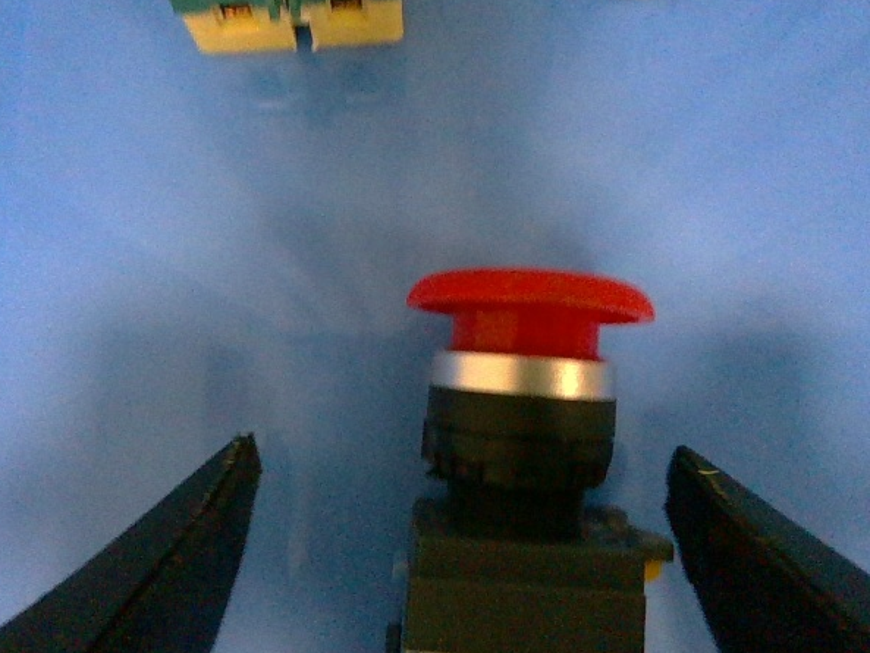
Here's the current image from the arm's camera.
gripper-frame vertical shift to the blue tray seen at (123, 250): Up by 2.1 centimeters.
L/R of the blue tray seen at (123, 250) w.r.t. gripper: Left.
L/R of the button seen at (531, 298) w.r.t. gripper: Right.
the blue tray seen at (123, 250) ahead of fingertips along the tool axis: 3.4 centimeters.
